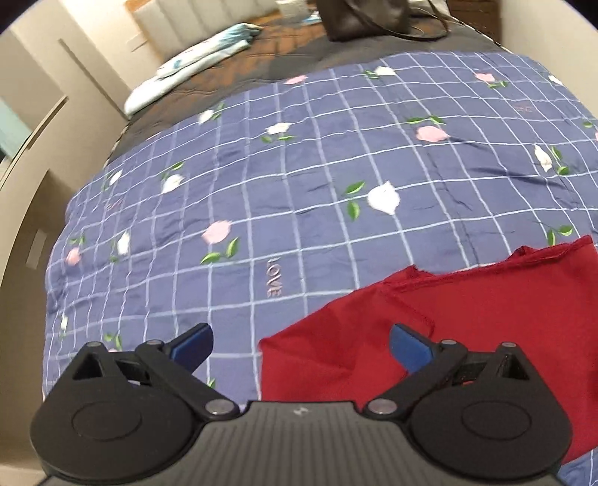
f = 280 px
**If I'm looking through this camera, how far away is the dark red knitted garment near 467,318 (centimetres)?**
25.3 cm.

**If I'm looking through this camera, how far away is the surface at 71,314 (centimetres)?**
48.7 cm.

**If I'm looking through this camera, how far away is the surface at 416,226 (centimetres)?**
33.1 cm.

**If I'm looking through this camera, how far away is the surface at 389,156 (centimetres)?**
38.1 cm.

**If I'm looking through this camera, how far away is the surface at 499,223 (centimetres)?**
29.4 cm.

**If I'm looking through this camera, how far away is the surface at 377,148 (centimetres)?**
39.1 cm.

